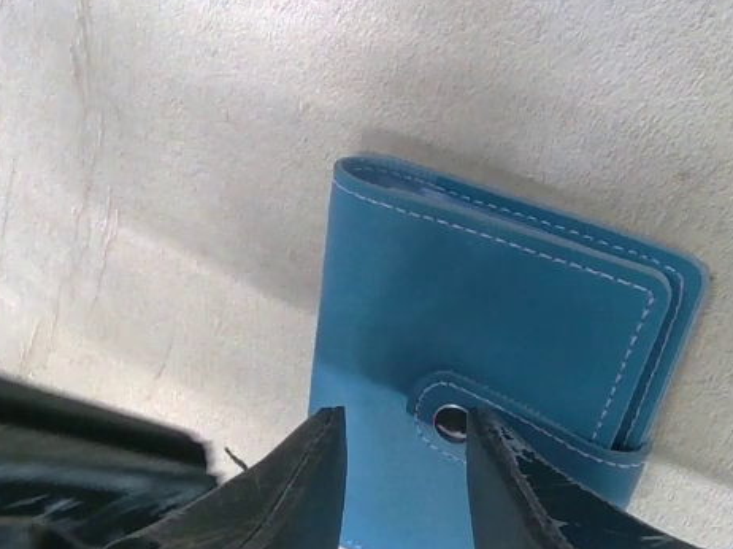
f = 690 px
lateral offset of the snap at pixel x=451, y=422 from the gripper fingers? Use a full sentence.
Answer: The TCP must translate sideways to align with the snap at pixel x=451, y=422, by 0.011 m right.
